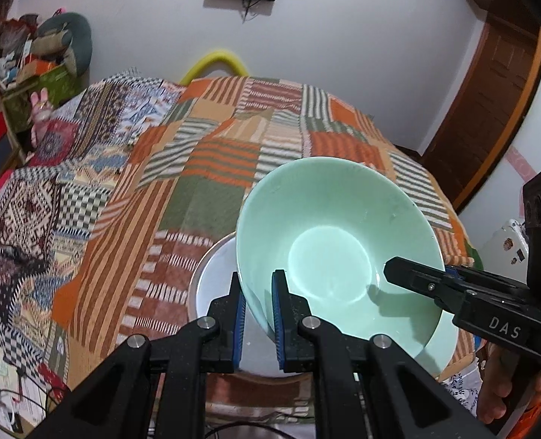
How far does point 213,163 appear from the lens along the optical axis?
35.8cm

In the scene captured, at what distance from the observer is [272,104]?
66.7 centimetres

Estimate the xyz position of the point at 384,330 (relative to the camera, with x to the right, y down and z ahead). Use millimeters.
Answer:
(78, 75, 130)

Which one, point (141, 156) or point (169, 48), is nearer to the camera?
point (141, 156)

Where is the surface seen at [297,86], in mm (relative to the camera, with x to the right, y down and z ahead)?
(103, -489, 746)

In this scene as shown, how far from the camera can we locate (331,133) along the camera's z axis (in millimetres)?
549

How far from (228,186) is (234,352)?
0.956 feet

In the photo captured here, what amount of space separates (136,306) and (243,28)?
1524mm

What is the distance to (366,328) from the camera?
13.7 centimetres

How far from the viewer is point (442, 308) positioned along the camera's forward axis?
0.354ft

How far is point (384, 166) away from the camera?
1.466 ft

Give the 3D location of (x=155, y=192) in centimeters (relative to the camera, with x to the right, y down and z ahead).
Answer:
(-18.0, -4.2, 33.0)

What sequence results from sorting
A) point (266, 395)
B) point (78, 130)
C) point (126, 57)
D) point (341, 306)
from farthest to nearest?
point (126, 57) → point (78, 130) → point (266, 395) → point (341, 306)

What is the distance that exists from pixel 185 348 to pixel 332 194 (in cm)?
13.8

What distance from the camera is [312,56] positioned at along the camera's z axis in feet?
4.174

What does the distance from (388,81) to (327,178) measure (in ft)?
6.356

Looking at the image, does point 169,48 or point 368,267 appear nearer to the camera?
point 368,267

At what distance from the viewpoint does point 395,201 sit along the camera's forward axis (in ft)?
0.527

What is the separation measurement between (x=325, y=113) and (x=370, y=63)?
1.205 m

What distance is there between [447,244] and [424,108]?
6.922 feet

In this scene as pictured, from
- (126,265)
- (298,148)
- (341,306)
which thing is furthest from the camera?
(298,148)

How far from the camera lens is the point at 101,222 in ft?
1.188

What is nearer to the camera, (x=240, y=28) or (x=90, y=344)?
(x=90, y=344)
